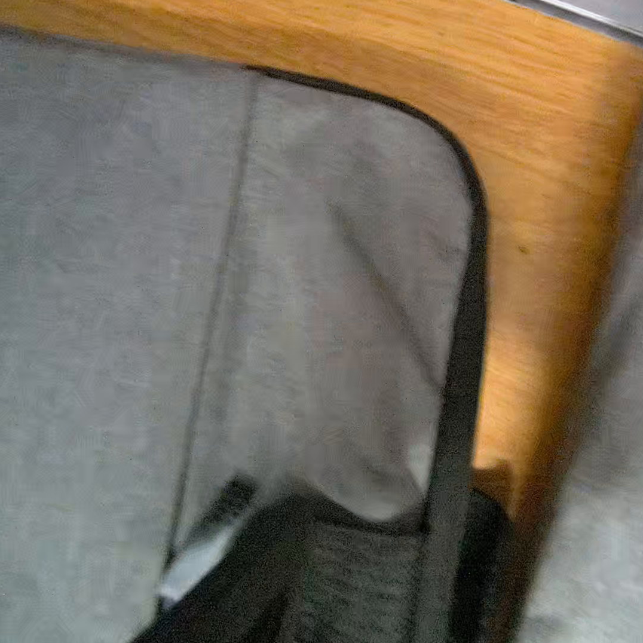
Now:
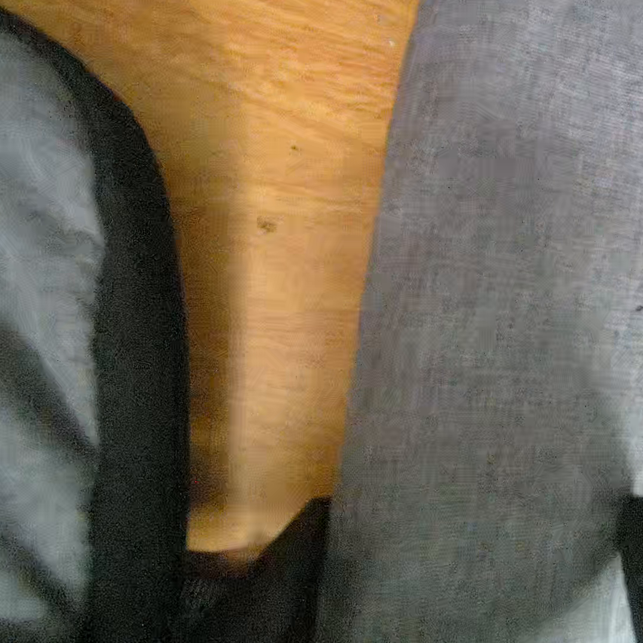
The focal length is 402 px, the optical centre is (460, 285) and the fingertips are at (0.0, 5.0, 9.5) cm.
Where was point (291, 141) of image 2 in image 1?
[541, 191]
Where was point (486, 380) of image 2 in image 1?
out of view
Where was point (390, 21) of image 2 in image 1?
[613, 105]
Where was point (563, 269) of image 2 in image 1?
out of view
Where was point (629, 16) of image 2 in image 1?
out of view
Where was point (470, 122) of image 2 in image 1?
out of view
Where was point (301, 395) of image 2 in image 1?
[536, 371]
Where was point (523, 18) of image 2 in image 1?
out of view
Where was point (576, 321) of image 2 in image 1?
out of view
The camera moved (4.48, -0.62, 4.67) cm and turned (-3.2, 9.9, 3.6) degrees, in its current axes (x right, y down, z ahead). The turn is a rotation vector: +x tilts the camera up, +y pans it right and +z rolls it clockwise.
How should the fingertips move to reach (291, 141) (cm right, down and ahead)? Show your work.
Match in image 1: (541, 191)
Lens distortion: small
With the camera's turn undone = (541, 191) rotated by (3.2, -9.9, -3.6) degrees = (464, 166)
Shift in x = 464 - 291 = 173 px
Pixels from centre = 464 - 460 = 4 px
Depth = (focal length × move right - pixels from centre × move ahead) / shift = (402 × 4.48 - 4 × 4.67) / 173 = (1800.96 - 18.68) / 173 = 1782.28 / 173 = 10.3 cm
Right of the camera ≈ -4.3 cm
Down from the camera ≈ -3.4 cm
From the fingertips = (right, down, depth) - fingertips = (-4.3, -3.4, 10.3) - (0.0, 5.0, 9.5) = (-4.3, -8.4, 0.8) cm
Between the fingers? no
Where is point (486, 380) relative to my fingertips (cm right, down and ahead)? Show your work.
Match in image 1: out of view, so can't triangulate
Depth ≈ 7.8 cm
Right of the camera = (x - centre x) × depth / focal length = (486 - 460) × 7.8 / 402 = 0.5 cm
Down from the camera = (y - centre y) × depth / focal length = (380 - 285) × 7.8 / 402 = 1.8 cm
From the fingertips = (right, down, depth) - fingertips = (0.5, 1.8, 7.8) - (0.0, 5.0, 9.5) = (0.5, -3.2, -1.7) cm
Between the fingers? no
